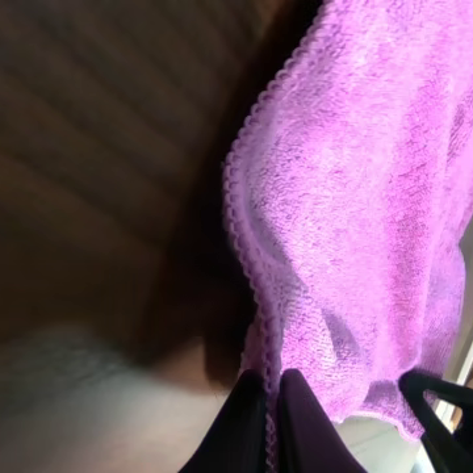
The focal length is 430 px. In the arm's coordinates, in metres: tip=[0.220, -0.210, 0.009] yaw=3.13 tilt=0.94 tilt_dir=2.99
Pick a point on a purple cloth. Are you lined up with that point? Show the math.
Purple cloth: at (361, 157)
Going straight down, the gripper lands at: (183, 339)
Error right in the picture ≈ 0.070 m
Error up in the picture ≈ 0.029 m
Picture right, in the arm's axes = (cos(yaw), sin(yaw)) = (cos(3.13), sin(3.13)) = (-1.000, 0.012)
Picture up, in the arm's axes = (-sin(yaw), cos(yaw)) = (-0.012, -1.000)
Move = error right × picture right + error up × picture up = 0.070 × (-1.000, 0.012) + 0.029 × (-0.012, -1.000) = (-0.070, -0.028) m
Goal = tip + move = (0.220, -0.210) + (-0.070, -0.028) = (0.150, -0.238) m
Length of the move = √((-0.070)² + (-0.028)²) = 0.075 m
Lined up (within 0.02 m)? 0.075 ≥ 0.02, so no
